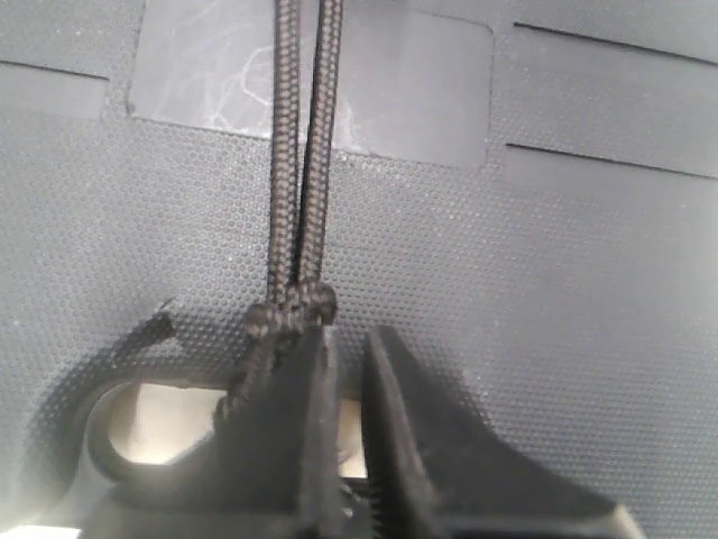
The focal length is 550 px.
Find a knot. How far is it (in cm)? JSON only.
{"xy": [310, 303], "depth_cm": 12.8}
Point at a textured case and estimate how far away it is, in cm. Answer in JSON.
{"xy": [534, 247], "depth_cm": 14.8}
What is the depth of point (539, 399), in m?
0.140
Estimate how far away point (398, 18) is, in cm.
15.4
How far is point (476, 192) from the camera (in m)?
0.148
